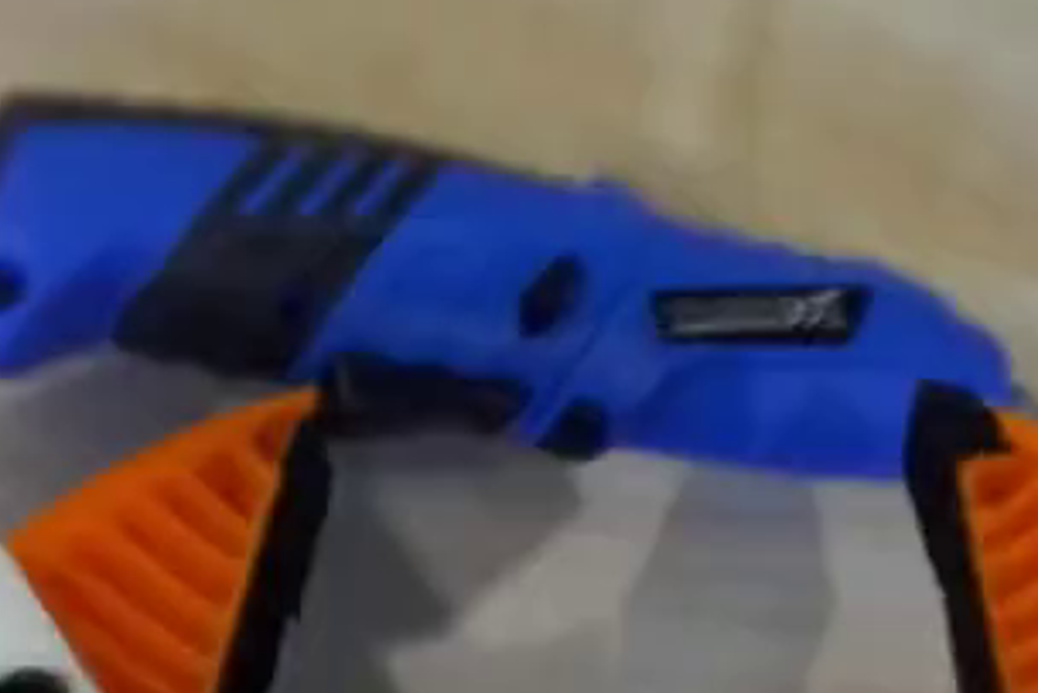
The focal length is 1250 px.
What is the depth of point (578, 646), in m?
0.26
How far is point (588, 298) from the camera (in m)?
0.20
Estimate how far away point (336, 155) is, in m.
0.20
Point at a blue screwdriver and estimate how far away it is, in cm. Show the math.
Position in the image: (455, 322)
Endpoints: (474, 415), (508, 171)
Apparent span = √((508 − 474)² + (415 − 171)²) = 246 px
Actual span ≈ 4.1 cm
Depth = focal length × actual span ÷ apparent span = 1250 × 4.1 ÷ 246 = 20.8 cm
